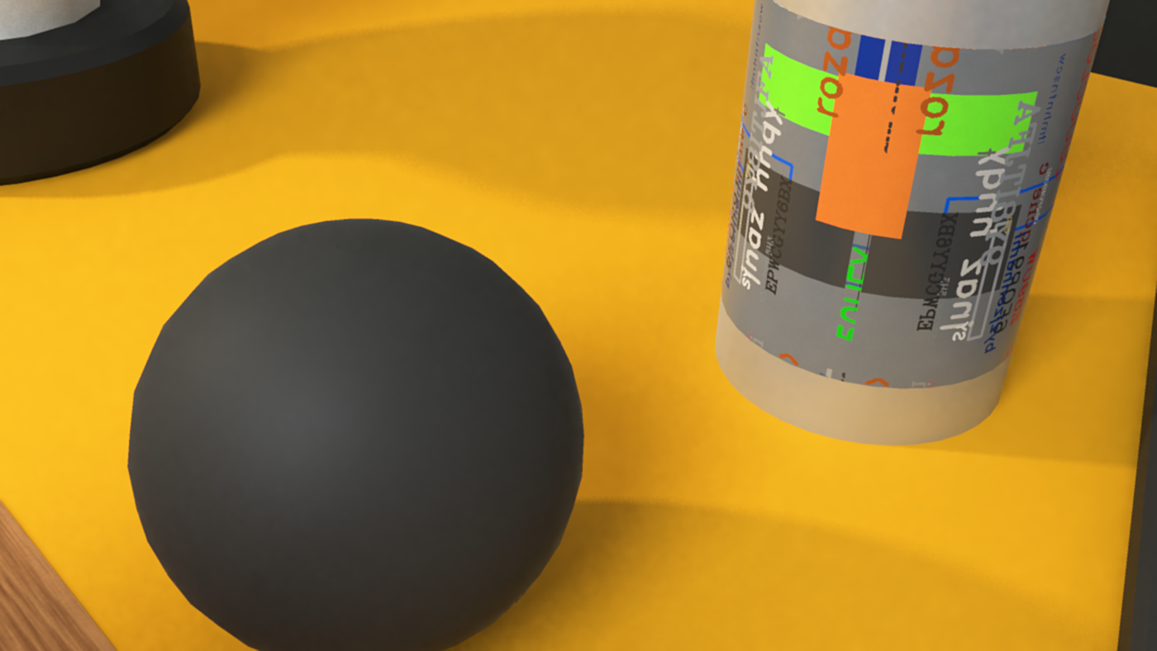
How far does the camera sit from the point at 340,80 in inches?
16.73

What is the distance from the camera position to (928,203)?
0.739ft

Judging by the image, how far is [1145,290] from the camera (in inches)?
12.49

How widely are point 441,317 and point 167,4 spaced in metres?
0.260

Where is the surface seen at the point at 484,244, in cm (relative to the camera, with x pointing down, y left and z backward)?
(-2.2, 2.6, -32.5)

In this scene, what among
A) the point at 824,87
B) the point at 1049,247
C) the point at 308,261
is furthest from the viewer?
the point at 1049,247

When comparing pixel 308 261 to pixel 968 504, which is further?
pixel 968 504

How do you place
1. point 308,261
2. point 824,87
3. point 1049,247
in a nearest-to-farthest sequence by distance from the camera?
point 308,261
point 824,87
point 1049,247

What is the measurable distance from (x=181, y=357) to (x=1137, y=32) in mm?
1515

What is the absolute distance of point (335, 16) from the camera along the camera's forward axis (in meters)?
0.484

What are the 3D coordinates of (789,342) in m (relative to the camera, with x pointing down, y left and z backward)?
(0.004, -0.045, -0.252)

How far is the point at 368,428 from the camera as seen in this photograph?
0.521 ft

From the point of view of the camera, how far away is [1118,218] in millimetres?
353

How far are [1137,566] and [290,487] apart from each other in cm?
14.7

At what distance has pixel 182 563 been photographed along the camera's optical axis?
6.67 inches

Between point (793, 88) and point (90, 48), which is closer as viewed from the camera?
point (793, 88)

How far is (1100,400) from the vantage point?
10.76 inches

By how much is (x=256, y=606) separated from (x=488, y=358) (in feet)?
0.154

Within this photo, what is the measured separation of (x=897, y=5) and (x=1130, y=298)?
0.480ft

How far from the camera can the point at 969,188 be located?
0.735 feet

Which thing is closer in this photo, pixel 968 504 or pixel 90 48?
pixel 968 504

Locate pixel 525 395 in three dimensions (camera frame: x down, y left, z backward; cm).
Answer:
(1.0, 0.8, -17.1)

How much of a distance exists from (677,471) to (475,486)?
0.292 feet
